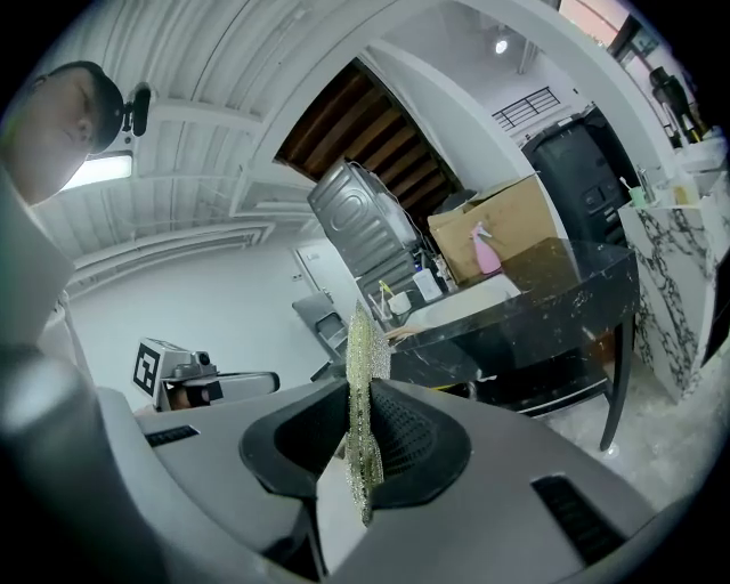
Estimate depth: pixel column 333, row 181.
About 1.20 meters.
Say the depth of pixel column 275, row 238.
About 2.71 meters.
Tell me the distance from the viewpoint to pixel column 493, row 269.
About 0.63 meters.
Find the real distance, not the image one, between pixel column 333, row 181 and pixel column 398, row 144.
About 1.16 meters.
